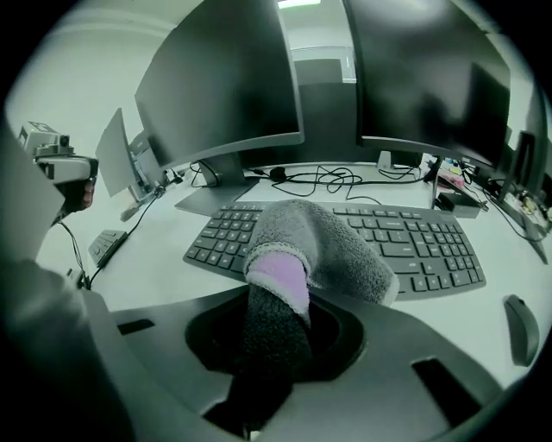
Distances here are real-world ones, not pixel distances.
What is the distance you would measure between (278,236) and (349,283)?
3.23 inches

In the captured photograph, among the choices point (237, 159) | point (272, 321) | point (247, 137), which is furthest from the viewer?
point (237, 159)

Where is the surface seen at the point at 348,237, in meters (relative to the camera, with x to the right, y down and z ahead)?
(0.065, 0.016, 0.109)

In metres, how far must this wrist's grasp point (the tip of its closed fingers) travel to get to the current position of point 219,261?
0.08

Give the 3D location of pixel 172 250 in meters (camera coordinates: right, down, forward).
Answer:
(-0.187, 0.054, 0.193)

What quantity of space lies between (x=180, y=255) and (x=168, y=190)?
1.902 ft

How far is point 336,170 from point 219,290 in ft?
1.32

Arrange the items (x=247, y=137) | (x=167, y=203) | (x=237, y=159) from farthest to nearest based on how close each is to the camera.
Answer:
(x=167, y=203) > (x=237, y=159) > (x=247, y=137)

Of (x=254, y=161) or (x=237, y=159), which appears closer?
(x=237, y=159)

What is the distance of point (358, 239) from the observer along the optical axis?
0.354ft

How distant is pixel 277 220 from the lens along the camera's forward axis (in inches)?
4.37

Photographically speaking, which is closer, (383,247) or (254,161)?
(383,247)

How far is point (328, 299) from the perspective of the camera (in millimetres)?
69

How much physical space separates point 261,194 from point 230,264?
197 mm

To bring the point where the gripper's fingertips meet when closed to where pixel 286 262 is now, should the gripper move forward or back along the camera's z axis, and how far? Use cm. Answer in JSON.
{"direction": "back", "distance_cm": 2.4}

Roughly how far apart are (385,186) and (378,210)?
16.3cm

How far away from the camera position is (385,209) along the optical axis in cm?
15.6

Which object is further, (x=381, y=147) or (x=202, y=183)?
(x=202, y=183)

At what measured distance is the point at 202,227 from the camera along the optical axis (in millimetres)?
233

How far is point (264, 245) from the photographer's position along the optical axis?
3.64 inches

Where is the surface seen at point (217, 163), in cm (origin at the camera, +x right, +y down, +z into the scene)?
(-16.7, -15.9, 33.1)

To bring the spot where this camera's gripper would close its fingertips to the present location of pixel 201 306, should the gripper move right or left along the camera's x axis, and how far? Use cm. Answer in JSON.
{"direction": "left", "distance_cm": 3.4}

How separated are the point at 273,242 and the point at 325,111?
422 mm

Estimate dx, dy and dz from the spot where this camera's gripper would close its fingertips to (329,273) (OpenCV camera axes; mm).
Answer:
(56, -3, 7)

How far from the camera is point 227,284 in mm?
130

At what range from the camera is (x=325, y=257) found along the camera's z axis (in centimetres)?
11.4

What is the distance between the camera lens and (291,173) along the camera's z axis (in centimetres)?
38.6
